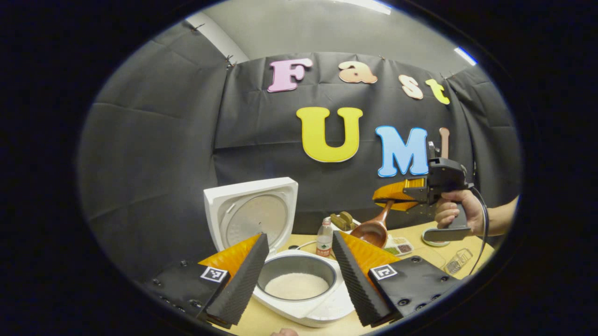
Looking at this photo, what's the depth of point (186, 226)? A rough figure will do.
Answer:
about 53 cm
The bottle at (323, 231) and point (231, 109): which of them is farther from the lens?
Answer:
point (231, 109)
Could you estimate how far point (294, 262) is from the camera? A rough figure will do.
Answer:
about 41 cm
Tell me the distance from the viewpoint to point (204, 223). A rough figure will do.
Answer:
about 65 cm
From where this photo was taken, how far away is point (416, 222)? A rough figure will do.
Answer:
about 72 cm
